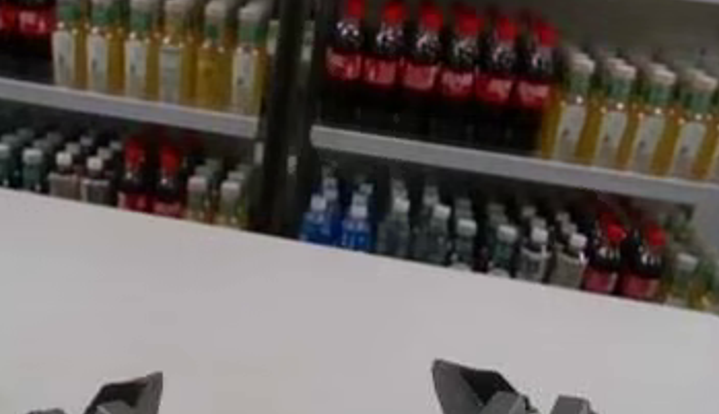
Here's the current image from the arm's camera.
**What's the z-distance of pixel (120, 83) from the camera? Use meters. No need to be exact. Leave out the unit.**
1.32

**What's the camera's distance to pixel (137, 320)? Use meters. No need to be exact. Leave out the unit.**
0.46

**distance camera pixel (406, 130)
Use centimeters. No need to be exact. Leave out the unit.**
134

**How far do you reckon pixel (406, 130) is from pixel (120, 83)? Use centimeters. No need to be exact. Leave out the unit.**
57

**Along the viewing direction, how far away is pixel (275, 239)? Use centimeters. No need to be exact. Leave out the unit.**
62

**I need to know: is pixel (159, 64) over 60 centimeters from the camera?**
Yes.

